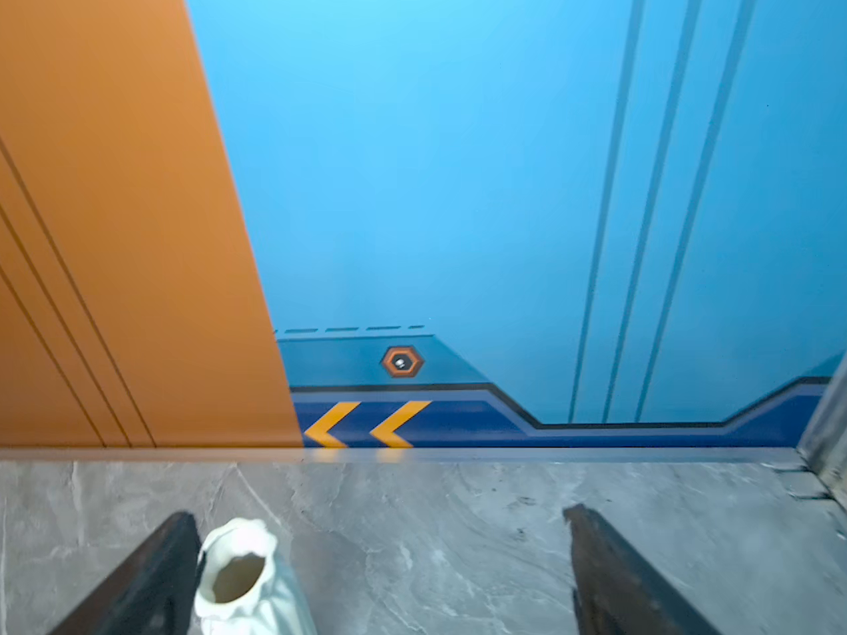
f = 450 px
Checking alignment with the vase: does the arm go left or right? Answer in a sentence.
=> To bring the tool in line with the vase, nudge it left.
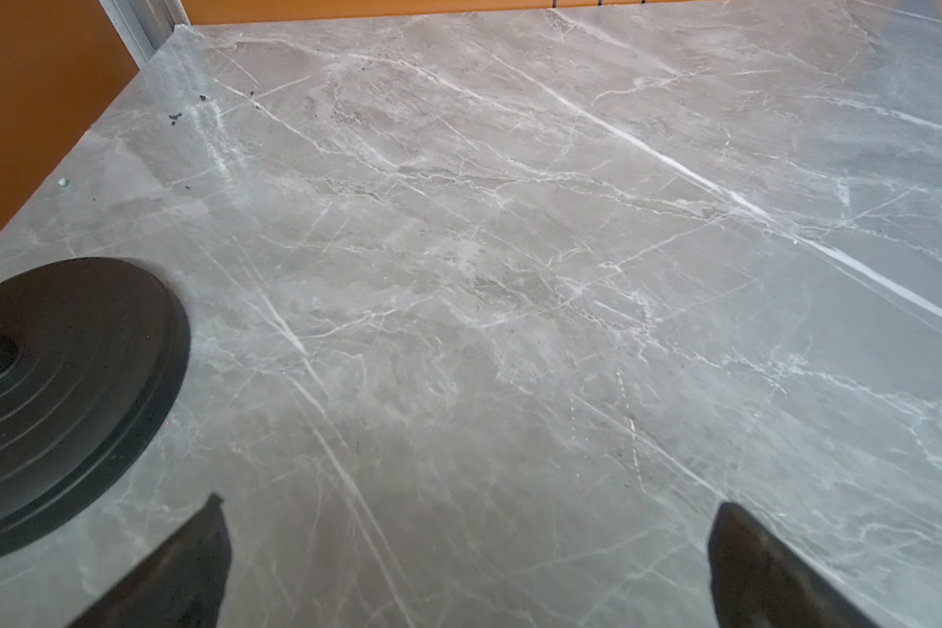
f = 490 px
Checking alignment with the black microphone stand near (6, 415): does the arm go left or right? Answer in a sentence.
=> To bring the tool in line with the black microphone stand near (6, 415), nudge it left.
